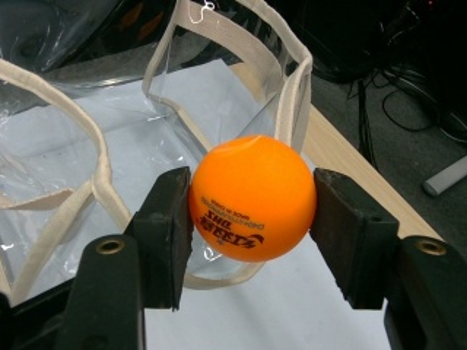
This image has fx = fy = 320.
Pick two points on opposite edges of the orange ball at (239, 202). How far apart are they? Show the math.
Real span ≈ 3.2 cm
Edges: (192, 214), (312, 184)
Span in pixels = √((312 − 192)² + (214 − 184)²) = 124 px
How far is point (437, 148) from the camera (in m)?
1.392
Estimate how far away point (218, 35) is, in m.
0.309
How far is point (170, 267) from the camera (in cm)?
7.1
